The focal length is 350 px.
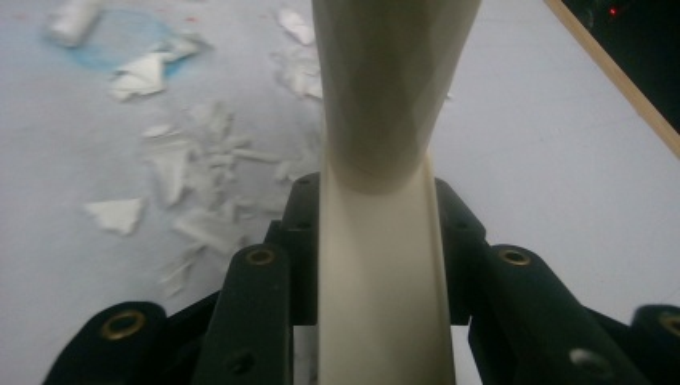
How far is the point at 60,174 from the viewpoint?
12.7cm

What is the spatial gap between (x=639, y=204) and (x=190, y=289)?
0.293 meters

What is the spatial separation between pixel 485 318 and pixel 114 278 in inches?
4.53

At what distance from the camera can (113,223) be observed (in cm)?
12.4

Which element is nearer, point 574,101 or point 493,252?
point 493,252

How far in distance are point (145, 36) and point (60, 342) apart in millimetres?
137

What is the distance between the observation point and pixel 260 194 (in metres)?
0.148

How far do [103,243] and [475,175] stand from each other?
182 millimetres

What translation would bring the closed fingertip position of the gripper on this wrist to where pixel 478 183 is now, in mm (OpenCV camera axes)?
(71, -11, 87)

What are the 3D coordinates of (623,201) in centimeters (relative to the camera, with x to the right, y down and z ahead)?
(19.7, 0.6, 24.0)

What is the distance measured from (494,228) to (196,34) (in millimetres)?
188

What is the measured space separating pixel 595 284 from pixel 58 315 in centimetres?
24.6

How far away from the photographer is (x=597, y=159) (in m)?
0.254

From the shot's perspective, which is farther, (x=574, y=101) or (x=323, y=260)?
(x=574, y=101)

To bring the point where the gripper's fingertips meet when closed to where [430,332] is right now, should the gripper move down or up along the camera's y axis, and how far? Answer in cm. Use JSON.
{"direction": "down", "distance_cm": 2.1}

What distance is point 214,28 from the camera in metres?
0.186

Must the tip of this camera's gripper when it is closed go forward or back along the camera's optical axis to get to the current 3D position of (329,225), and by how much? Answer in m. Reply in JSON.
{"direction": "back", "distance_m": 0.030}

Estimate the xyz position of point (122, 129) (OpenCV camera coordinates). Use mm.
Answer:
(-89, -26, 143)

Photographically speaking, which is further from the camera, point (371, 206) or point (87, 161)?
point (87, 161)

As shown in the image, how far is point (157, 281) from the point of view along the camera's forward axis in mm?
120

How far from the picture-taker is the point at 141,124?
146 mm

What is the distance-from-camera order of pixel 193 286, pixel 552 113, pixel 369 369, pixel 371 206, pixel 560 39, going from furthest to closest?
pixel 560 39, pixel 552 113, pixel 193 286, pixel 371 206, pixel 369 369

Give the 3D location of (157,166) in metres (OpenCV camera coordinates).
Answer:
(-0.073, -0.011, 0.139)

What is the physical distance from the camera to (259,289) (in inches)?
2.47

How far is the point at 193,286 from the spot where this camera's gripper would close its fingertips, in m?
0.067

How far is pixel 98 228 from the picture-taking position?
122mm

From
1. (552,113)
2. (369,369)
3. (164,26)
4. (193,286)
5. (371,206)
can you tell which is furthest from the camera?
(552,113)
